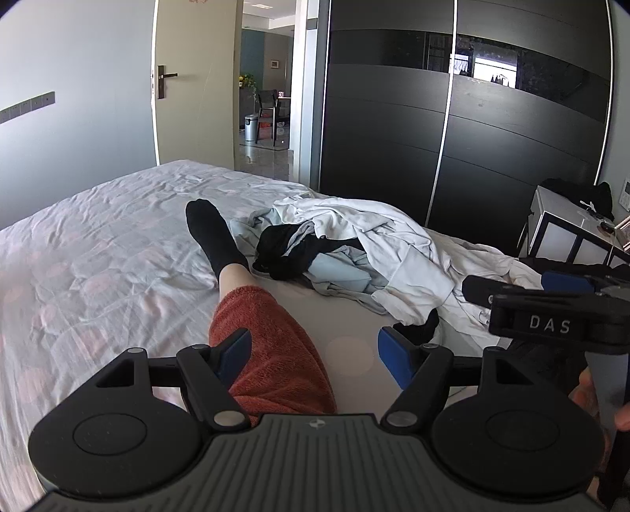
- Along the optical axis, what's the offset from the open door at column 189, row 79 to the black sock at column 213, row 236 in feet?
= -4.0
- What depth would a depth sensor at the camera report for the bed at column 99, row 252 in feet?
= 2.0
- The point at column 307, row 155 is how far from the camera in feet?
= 6.7
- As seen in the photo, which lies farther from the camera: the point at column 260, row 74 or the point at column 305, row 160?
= point at column 260, row 74
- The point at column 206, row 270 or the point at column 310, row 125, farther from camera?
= point at column 310, row 125
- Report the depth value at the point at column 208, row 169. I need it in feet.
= 4.1
